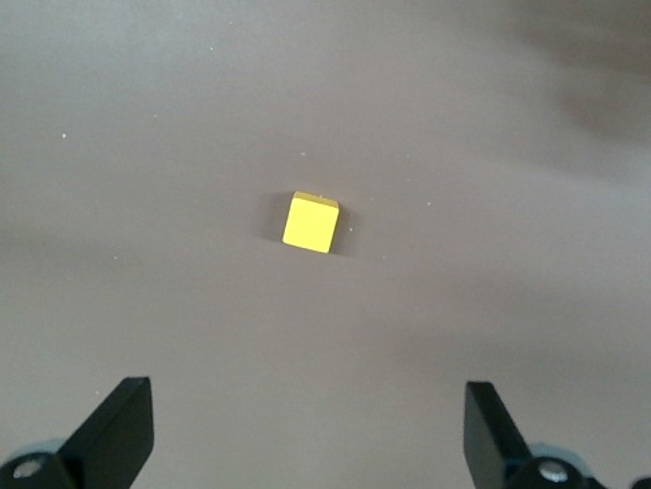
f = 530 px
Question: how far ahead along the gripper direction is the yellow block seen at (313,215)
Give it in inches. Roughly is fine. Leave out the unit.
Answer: 15

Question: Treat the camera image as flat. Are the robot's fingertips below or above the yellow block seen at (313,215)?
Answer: below

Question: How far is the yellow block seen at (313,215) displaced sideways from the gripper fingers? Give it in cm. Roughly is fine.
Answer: 2 left

